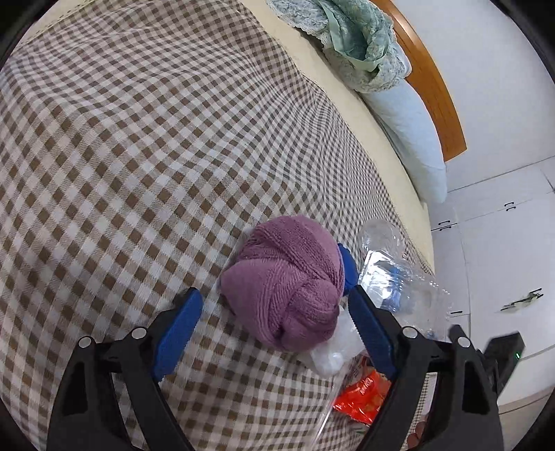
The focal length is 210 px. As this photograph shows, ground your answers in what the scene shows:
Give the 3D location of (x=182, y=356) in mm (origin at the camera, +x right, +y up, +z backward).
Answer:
(-49, -65, -93)

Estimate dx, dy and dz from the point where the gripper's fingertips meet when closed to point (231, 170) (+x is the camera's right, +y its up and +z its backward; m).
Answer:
(-0.030, 0.078, -0.011)

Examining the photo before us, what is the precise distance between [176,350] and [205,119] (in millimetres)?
146

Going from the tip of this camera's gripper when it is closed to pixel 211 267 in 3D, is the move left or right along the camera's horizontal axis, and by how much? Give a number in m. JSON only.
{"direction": "left", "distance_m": 0.036}

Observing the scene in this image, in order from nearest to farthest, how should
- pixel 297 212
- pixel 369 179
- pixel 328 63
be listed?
1. pixel 297 212
2. pixel 369 179
3. pixel 328 63

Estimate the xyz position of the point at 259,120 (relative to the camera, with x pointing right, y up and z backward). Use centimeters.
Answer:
(-1.4, 10.5, -17.9)

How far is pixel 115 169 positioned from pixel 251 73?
0.608 feet

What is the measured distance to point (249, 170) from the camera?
0.501 feet

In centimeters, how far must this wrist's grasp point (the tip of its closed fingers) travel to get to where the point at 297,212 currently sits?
7.7

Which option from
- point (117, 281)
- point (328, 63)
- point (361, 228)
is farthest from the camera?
point (328, 63)

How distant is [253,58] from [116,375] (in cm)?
31.7

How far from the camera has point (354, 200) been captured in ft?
1.008

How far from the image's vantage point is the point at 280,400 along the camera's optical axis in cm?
12.7

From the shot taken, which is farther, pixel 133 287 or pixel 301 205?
pixel 301 205

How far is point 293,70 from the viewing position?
0.811 ft

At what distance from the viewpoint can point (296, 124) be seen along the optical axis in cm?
23.5

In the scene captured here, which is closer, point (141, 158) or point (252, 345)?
point (141, 158)

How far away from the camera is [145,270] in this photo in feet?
0.306

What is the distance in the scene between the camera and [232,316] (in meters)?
0.121

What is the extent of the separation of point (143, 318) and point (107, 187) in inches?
2.74

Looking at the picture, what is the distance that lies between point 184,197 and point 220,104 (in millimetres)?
91

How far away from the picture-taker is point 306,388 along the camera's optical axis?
0.148m

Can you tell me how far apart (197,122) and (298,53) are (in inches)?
17.44

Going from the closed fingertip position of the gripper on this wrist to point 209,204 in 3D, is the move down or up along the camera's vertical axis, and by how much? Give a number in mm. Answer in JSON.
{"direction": "up", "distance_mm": 52}

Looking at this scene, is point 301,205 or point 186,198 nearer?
point 186,198

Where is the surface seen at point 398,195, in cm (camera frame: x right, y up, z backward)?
(41.9, 12.9, -63.0)

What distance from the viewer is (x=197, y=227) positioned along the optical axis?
118mm
